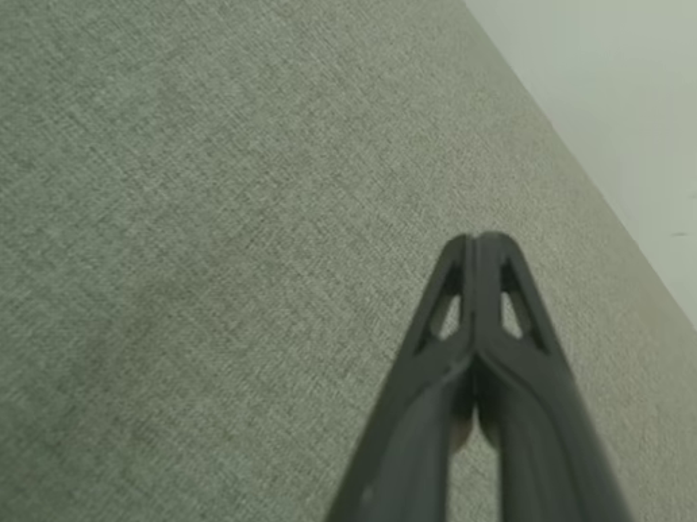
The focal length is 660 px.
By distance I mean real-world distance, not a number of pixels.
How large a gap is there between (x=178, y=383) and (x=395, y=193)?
109 millimetres

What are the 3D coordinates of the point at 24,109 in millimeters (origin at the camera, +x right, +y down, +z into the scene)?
(-73, -35, 160)

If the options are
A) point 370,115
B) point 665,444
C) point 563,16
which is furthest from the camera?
point 563,16

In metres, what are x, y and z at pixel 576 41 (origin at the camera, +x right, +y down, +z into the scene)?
(0.199, -0.194, 0.545)

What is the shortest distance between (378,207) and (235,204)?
58mm

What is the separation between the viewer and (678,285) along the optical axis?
2.144ft

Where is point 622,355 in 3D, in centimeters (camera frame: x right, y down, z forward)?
(13.6, 4.8, 32.1)

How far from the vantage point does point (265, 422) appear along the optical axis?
17.2 cm

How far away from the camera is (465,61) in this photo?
35.0 cm

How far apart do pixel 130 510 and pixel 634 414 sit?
0.769 feet

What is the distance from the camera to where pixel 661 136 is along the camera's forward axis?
0.57m

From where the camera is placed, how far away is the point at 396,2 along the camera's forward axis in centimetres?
31.4

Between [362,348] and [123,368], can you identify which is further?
[362,348]

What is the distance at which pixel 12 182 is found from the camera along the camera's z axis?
152 millimetres

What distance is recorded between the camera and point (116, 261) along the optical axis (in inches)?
6.35

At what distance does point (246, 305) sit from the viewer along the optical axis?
0.590ft

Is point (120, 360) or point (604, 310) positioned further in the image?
point (604, 310)

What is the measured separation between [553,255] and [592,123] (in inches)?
12.88

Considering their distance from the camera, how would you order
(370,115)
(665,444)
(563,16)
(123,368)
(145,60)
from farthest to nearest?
1. (563,16)
2. (665,444)
3. (370,115)
4. (145,60)
5. (123,368)

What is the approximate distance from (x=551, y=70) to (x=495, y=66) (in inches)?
8.27

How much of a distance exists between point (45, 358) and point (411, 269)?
0.12 meters

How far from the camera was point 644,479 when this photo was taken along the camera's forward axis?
0.28m

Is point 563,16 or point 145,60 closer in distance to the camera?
point 145,60
